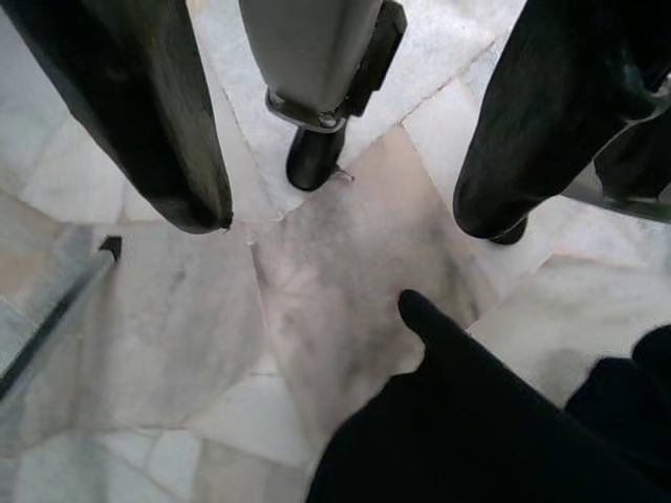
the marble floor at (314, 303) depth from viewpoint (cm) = 63.3
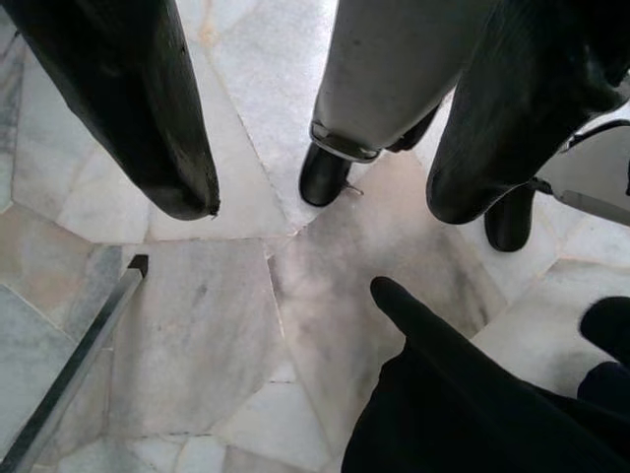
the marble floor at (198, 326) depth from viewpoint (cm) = 63.5
